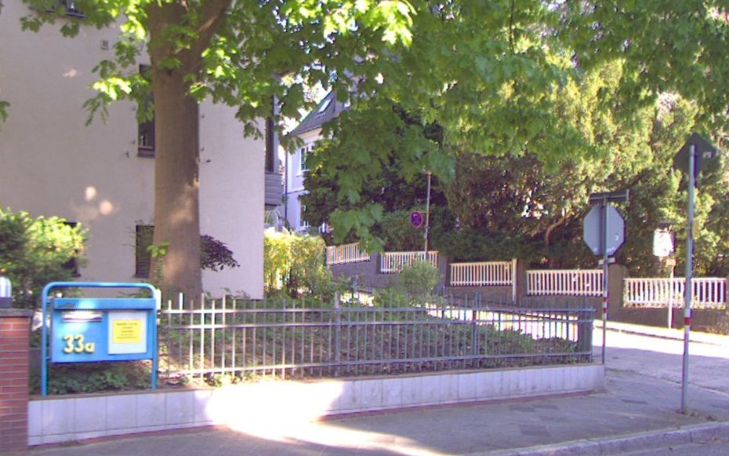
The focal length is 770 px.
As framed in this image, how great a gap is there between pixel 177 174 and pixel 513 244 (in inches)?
748

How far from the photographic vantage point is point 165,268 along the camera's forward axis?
31.7 feet

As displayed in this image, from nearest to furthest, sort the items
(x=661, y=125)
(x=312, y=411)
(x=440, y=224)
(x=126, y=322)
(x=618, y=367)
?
(x=126, y=322) → (x=312, y=411) → (x=618, y=367) → (x=661, y=125) → (x=440, y=224)

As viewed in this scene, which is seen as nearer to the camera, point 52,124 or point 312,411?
point 312,411

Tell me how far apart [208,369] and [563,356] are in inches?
216

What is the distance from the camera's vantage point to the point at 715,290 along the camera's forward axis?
23688 mm

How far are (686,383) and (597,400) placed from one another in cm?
368

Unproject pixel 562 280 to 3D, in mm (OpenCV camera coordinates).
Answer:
(6367, 1695, 26887)

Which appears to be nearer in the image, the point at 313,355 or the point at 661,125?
the point at 313,355

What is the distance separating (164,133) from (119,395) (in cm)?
392

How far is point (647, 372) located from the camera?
1405 cm

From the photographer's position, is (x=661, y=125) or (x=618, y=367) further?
(x=661, y=125)

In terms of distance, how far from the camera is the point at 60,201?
14.6 metres

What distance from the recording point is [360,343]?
10.2 m

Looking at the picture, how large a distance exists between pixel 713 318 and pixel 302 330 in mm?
16925

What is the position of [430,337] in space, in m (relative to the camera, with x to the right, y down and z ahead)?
(0.89, 1.46, 10.90)

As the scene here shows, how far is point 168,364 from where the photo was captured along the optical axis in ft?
24.4

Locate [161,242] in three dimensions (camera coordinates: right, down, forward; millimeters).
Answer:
(-2631, 177, 9723)

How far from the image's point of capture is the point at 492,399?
9.87 meters

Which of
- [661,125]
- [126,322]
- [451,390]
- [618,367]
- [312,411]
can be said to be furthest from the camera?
[661,125]

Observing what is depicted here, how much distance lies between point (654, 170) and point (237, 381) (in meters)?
19.6

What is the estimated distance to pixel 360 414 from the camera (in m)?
8.55

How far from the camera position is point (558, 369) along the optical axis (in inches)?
435
